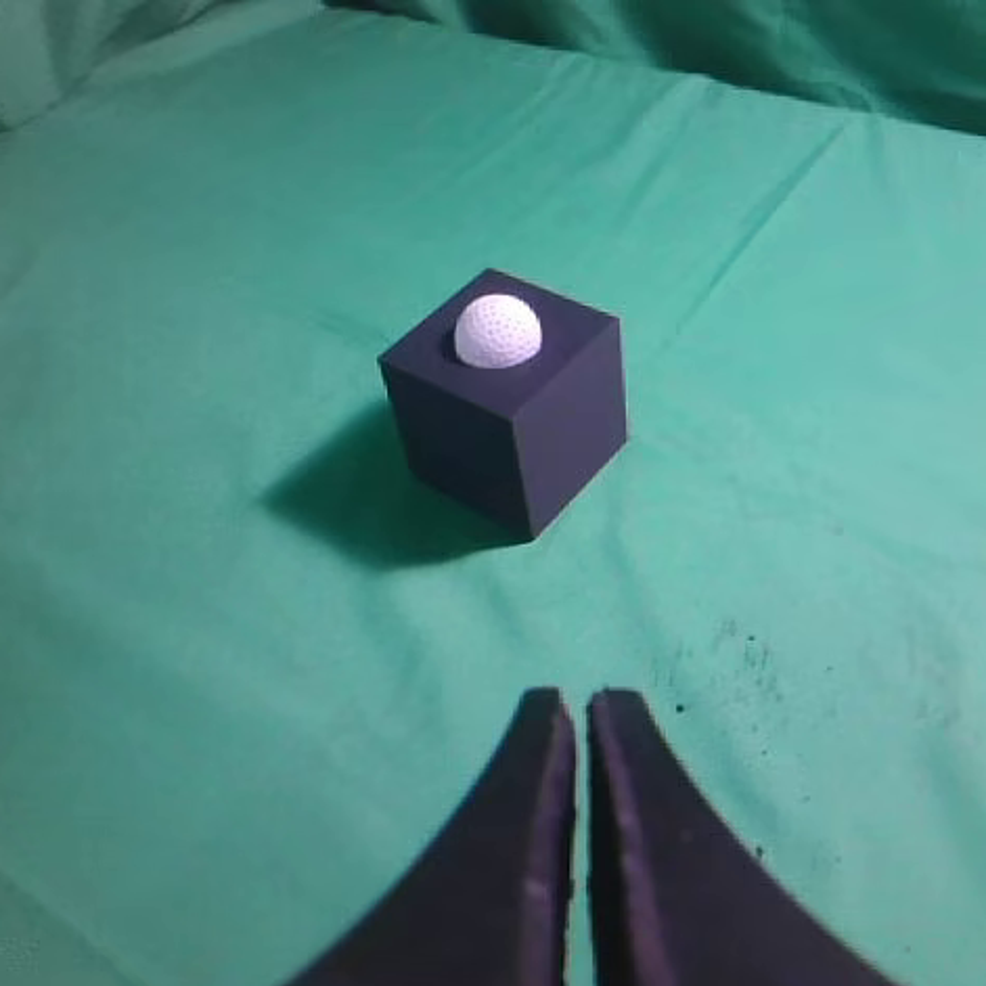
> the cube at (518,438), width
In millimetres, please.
122
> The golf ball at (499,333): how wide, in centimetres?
3.9
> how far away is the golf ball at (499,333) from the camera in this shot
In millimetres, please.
458
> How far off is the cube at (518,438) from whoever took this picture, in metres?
0.446
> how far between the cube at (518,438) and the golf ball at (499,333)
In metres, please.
0.050
